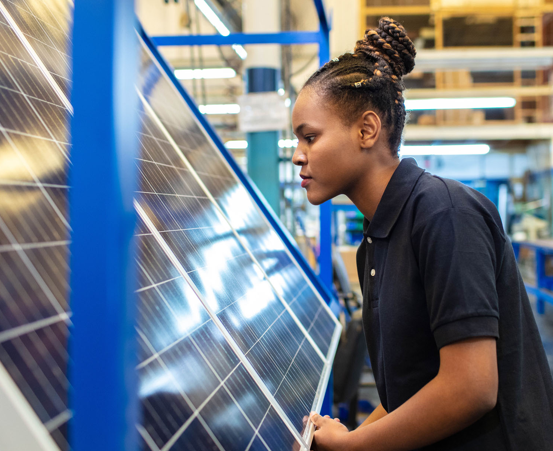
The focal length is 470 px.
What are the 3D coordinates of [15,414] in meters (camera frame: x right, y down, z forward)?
(-0.31, 0.22, 0.56)

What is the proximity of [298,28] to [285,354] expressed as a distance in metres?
4.11

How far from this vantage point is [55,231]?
0.80m

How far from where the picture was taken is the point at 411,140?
13446 mm

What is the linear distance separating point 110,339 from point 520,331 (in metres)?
0.97

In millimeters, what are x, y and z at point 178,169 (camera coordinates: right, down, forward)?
(-322, -185, 1540)

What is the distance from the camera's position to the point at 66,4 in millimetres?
1465

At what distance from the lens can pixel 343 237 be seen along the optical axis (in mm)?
13654

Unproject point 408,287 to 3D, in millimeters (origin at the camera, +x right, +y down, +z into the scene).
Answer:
(307, 144, 1075)

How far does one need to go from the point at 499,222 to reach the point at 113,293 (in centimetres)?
93

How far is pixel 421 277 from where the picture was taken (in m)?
1.06

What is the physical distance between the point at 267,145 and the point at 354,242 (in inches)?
406

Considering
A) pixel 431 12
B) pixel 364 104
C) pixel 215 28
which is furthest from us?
pixel 431 12

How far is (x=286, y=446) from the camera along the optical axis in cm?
103

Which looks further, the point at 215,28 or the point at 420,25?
the point at 420,25

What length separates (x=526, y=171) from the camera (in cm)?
1574

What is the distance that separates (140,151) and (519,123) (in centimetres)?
1438

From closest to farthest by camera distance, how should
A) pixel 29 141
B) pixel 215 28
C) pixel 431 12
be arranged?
pixel 29 141 → pixel 215 28 → pixel 431 12

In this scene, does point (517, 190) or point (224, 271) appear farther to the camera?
point (517, 190)

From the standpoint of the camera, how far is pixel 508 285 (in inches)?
42.9

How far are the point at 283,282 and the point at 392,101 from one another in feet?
2.75

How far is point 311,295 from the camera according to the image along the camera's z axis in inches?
83.2

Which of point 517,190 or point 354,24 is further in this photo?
point 517,190
